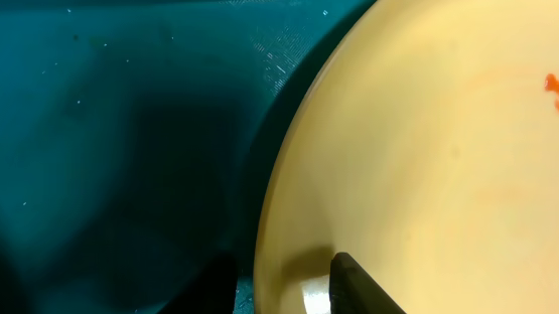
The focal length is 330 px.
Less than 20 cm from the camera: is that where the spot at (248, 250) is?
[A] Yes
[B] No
[A]
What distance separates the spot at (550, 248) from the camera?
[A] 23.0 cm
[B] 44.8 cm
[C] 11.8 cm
[C]
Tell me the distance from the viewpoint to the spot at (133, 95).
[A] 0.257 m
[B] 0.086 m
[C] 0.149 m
[B]
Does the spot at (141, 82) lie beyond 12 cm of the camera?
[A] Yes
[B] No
[B]
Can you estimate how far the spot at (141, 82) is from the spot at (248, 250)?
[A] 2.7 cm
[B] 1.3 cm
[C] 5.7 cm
[C]
